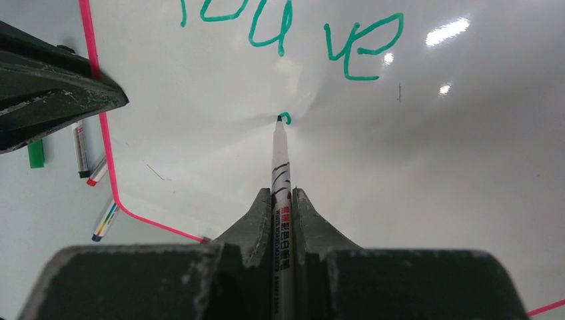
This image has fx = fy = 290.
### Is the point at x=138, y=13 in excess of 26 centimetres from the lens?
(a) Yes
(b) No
b

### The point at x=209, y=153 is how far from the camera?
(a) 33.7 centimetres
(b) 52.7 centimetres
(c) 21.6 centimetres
c

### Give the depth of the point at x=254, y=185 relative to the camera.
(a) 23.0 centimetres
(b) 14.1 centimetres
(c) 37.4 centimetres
a

